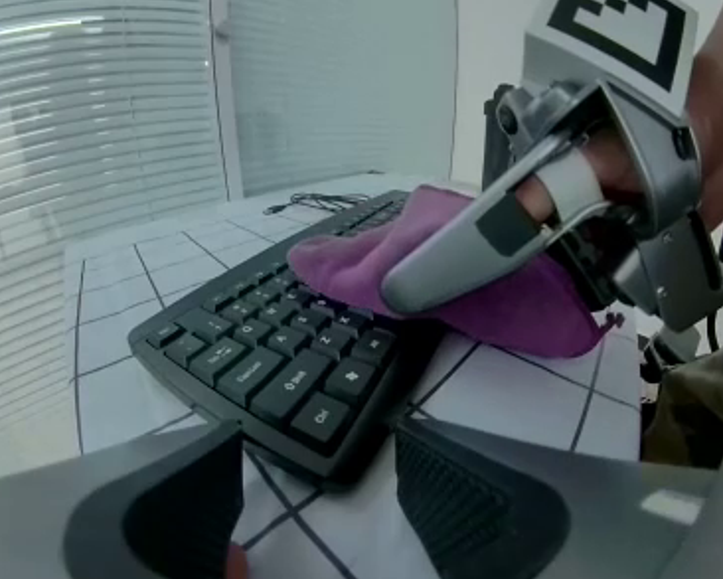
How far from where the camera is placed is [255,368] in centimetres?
12.5

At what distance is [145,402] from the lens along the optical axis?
0.13 metres

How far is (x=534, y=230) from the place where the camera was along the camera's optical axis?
10.9cm

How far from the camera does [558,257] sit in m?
0.14

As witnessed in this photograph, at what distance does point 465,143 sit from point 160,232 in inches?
49.46

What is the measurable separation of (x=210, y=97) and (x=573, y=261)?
62.1 cm

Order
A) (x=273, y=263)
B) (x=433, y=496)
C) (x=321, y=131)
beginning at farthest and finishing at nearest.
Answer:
1. (x=321, y=131)
2. (x=273, y=263)
3. (x=433, y=496)

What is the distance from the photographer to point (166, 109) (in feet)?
1.35

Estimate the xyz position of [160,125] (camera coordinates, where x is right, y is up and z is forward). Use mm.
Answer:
(-352, 294, 415)

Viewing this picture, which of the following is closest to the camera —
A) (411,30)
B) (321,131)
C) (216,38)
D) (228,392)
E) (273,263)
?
(228,392)

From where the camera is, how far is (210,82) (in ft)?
1.46

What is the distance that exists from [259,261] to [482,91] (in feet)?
4.36

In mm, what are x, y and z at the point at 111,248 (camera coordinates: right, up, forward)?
(-341, 55, 324)

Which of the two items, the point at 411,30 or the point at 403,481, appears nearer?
the point at 403,481

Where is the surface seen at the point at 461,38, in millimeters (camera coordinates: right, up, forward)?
(465, 1076, 1038)

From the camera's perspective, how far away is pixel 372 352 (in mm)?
140

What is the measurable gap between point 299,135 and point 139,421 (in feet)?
2.31

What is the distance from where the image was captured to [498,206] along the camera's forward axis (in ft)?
0.36

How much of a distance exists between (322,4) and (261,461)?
0.89 meters

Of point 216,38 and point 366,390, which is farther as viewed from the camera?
point 216,38

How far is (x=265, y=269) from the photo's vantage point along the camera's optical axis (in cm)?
20.8

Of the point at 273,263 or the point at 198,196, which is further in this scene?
the point at 198,196

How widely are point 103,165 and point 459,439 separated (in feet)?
1.95
